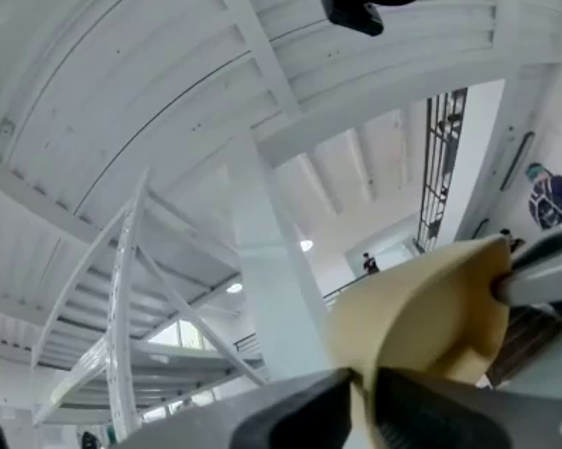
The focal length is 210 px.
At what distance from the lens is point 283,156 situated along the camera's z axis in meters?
1.429

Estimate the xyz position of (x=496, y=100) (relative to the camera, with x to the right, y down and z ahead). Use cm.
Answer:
(179.4, -128.5, 122.4)

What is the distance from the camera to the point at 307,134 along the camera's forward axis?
1.360m

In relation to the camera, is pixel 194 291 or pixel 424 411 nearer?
pixel 424 411

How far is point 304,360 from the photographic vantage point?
55.1cm

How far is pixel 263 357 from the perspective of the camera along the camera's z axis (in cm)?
62.0

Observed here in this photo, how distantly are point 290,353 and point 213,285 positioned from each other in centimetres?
53.9

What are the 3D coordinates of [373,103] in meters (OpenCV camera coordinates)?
(0.544, -0.817, 1.257)

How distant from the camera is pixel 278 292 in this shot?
28.01 inches

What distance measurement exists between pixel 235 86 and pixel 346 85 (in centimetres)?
69.1

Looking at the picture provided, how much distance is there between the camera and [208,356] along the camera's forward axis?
533 mm

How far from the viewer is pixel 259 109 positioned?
4.717 ft

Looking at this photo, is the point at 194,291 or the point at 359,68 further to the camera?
the point at 359,68

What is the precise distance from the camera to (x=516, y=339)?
1.194 metres

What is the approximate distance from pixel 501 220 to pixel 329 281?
380.3 centimetres

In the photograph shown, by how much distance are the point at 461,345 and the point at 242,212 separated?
971mm

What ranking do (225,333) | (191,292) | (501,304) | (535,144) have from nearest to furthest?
1. (501,304)
2. (191,292)
3. (535,144)
4. (225,333)

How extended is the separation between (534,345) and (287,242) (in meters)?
2.943

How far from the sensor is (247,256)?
0.867 meters

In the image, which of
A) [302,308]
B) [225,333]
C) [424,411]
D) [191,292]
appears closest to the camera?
[424,411]

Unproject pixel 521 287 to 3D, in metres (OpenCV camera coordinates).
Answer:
(0.175, 0.040, 0.088)

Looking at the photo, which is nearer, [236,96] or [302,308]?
[302,308]

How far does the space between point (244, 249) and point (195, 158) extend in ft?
3.259
